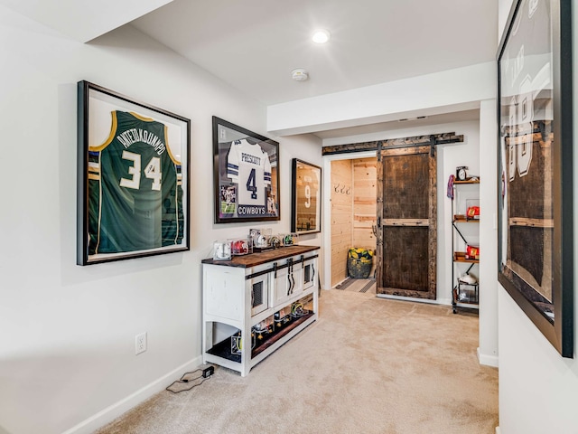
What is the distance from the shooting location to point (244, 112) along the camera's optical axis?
303cm

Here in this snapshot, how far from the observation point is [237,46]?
219 centimetres

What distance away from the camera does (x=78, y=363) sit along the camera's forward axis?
1.67m

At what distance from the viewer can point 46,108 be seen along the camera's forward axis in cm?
154

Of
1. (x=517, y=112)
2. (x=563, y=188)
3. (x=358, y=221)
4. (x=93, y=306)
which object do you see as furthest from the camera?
(x=358, y=221)

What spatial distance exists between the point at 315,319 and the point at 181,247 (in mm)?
1854

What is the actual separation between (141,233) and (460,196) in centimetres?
382

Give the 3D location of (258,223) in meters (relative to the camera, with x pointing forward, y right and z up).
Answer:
(3.25, -0.32, -0.07)

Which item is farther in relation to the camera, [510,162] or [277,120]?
[277,120]

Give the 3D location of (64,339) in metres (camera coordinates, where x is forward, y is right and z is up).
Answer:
(1.61, -1.19, -0.65)

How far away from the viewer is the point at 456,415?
1.87m

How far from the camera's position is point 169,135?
217 centimetres

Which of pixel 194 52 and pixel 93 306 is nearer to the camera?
pixel 93 306

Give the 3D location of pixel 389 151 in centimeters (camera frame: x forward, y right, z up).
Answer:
(438, 144, 94)

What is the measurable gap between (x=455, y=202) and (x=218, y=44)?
3.44m

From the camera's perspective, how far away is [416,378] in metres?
2.28

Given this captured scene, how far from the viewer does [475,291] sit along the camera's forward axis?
3.86m

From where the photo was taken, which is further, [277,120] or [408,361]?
[277,120]

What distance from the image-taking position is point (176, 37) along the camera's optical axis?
6.80ft

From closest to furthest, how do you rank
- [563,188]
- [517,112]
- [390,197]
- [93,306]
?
1. [563,188]
2. [517,112]
3. [93,306]
4. [390,197]

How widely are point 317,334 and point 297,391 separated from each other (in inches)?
38.0

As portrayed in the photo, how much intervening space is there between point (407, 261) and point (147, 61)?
3.81 meters

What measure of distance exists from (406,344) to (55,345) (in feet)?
8.79
